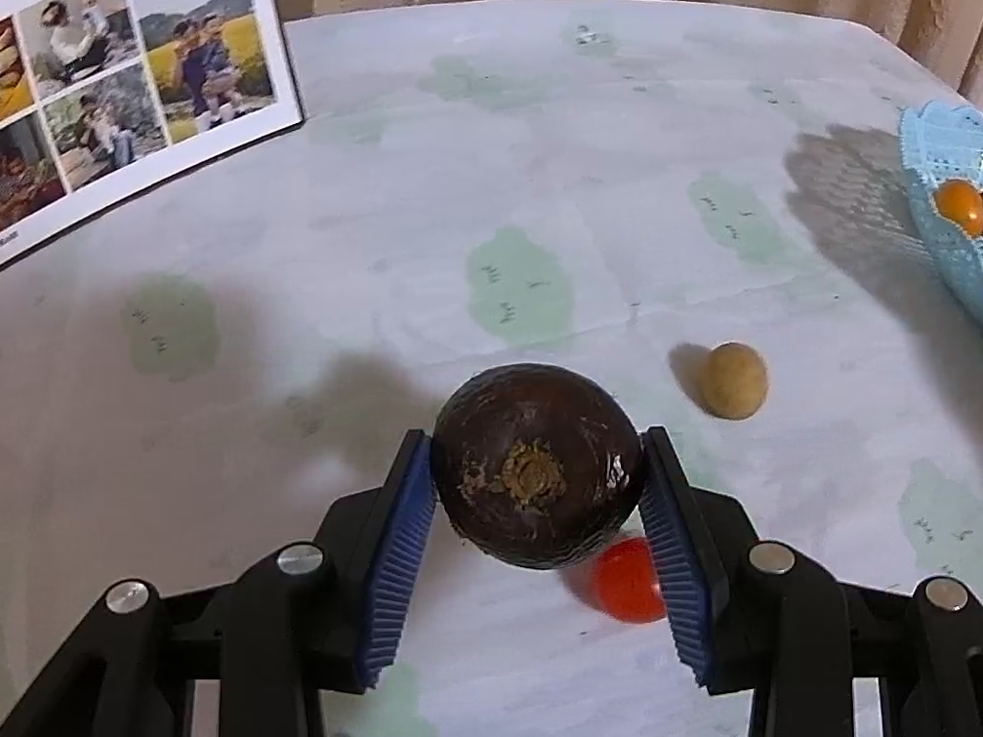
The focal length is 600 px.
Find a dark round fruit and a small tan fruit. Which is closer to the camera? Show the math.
Dark round fruit: pixel (539, 464), depth ~ 10.6 cm
Small tan fruit: pixel (734, 380), depth ~ 20.5 cm
Compare the depths: 10.6 < 20.5
Closer: dark round fruit
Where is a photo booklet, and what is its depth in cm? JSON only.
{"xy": [127, 62], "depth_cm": 24.9}
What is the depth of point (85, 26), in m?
0.23
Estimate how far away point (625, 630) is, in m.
0.16
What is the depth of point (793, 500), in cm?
19.0
